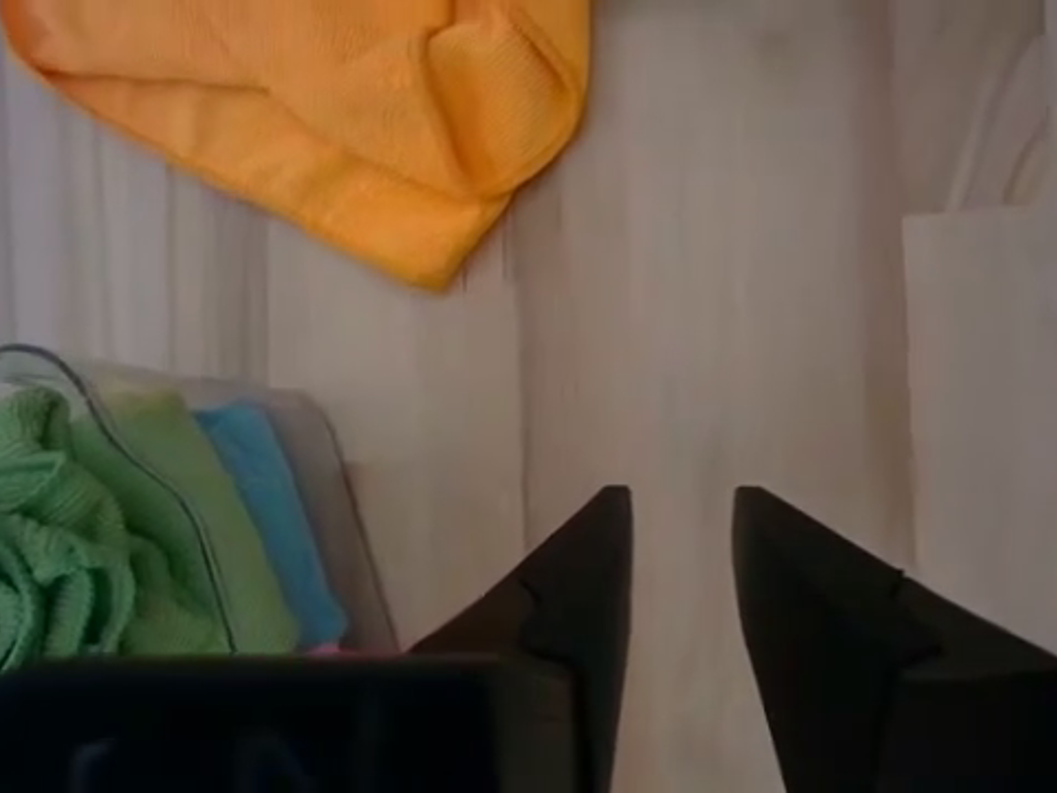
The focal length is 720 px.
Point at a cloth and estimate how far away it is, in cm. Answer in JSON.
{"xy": [238, 430], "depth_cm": 27.2}
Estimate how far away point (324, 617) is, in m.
0.27
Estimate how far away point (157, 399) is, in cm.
23.3
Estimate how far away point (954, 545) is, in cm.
23.6
